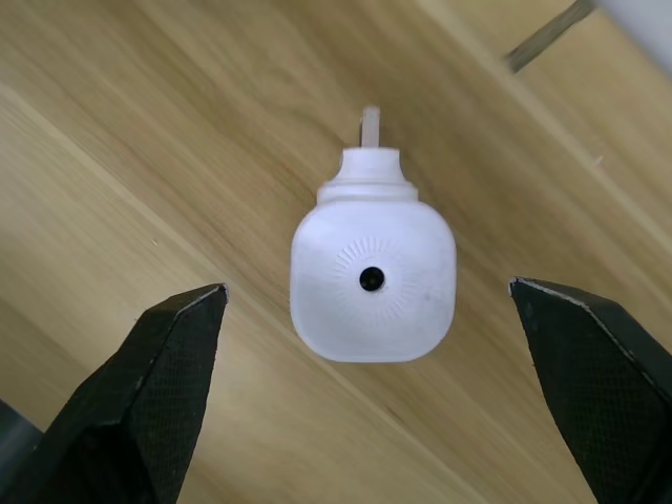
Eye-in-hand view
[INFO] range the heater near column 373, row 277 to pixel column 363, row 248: 0.8 cm
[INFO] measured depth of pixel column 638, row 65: 15.2 cm
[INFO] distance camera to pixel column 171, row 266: 15.3 cm
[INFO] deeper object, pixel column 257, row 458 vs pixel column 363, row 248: Pixel column 257, row 458
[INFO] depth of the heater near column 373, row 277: 10.8 cm
